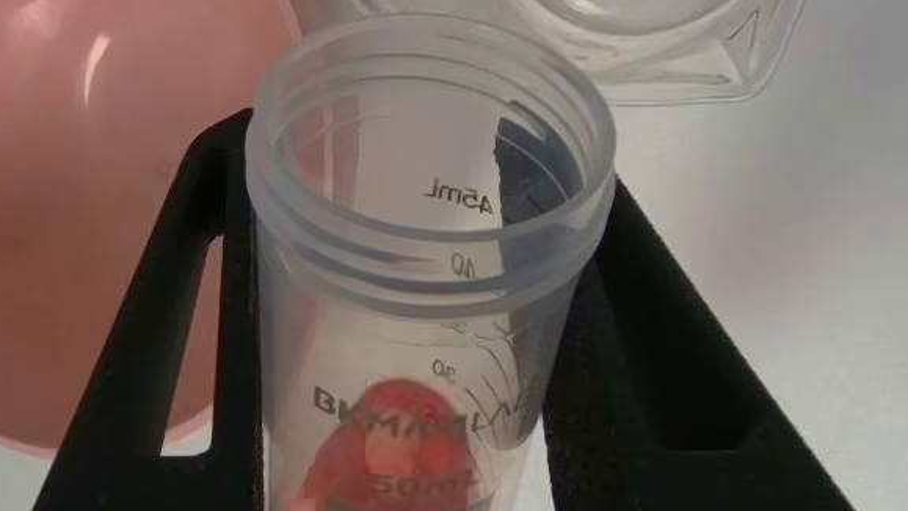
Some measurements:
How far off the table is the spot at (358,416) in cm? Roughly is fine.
17 cm
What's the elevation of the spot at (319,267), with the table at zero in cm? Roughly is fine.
18 cm
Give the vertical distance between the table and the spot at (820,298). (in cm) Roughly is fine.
0 cm
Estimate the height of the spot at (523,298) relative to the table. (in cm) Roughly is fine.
17 cm
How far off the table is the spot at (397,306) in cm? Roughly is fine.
18 cm
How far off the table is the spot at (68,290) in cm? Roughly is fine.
3 cm
